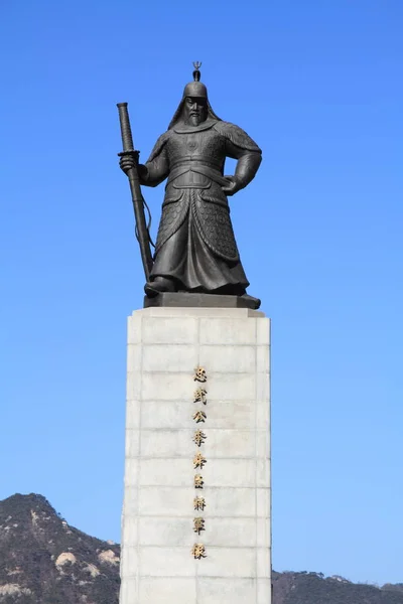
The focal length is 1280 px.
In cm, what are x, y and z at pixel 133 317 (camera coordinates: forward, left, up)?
(1241, 66, -15)

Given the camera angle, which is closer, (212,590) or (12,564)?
(212,590)

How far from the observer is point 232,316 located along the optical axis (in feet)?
40.6

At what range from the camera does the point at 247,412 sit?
478 inches

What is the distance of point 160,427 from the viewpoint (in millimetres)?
12125

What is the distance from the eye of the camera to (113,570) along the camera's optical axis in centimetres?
6462

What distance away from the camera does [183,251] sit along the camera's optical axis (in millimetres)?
12836

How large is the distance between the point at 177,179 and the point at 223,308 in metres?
1.48

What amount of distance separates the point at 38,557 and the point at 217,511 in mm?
55422

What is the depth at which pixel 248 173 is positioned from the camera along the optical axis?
13.2 metres

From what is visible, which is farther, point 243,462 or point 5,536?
point 5,536

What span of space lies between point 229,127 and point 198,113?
351 mm

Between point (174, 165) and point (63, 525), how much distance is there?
194ft

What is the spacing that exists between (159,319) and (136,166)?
1.77 m

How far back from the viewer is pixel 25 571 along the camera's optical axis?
6444 centimetres

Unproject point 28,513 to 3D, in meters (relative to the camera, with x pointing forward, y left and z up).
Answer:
(71.12, 9.57, -11.74)

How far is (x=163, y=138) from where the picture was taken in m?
13.3

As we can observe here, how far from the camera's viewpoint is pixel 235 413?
1214 cm

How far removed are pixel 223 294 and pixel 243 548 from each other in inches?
97.7

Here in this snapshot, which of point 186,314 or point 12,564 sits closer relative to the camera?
point 186,314

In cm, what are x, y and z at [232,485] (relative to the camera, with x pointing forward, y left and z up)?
(1199, -29, -172)
